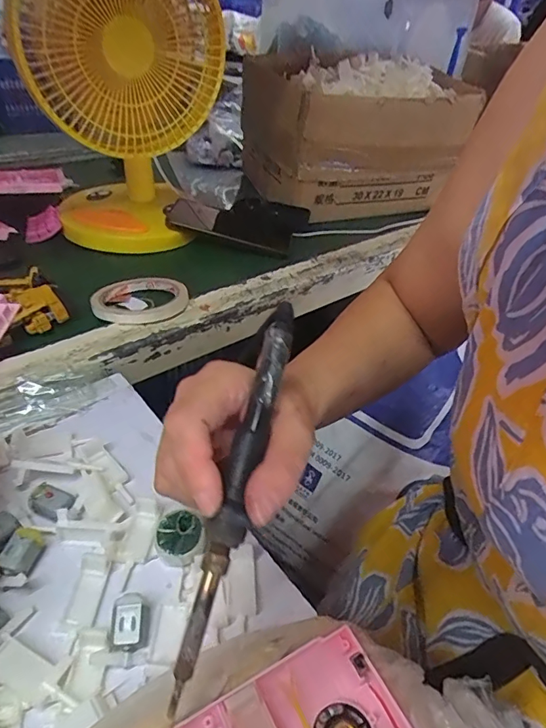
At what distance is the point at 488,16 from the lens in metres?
1.70

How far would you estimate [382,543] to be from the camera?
419mm

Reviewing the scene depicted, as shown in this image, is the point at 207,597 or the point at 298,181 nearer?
the point at 207,597

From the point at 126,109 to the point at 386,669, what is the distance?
0.57m

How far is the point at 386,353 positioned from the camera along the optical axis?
0.39 m

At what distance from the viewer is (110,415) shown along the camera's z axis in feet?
1.32

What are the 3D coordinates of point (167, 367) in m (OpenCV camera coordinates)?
(-0.109, 0.004, 0.494)

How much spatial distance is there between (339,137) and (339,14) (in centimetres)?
91.5

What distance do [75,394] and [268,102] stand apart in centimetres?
61.1

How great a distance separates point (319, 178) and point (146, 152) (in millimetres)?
245

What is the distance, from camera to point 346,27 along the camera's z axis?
1316mm

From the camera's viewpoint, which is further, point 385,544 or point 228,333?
point 228,333

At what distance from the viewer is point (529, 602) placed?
29.0cm

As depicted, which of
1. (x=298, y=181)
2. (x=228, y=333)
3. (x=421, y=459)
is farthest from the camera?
(x=421, y=459)

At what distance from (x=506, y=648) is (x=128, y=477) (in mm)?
276

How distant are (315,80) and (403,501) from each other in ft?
1.97

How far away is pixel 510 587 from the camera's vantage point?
11.84 inches

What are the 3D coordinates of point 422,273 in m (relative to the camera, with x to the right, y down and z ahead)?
(0.114, -0.069, 0.366)

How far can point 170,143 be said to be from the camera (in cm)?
57.9

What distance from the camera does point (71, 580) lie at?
297mm

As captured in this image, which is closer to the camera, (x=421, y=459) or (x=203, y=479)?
(x=203, y=479)

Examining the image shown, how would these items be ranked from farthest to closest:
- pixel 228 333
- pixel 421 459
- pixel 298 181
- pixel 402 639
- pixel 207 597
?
pixel 421 459 → pixel 298 181 → pixel 228 333 → pixel 402 639 → pixel 207 597

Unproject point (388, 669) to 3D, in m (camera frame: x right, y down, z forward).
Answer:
(0.058, 0.153, 0.240)
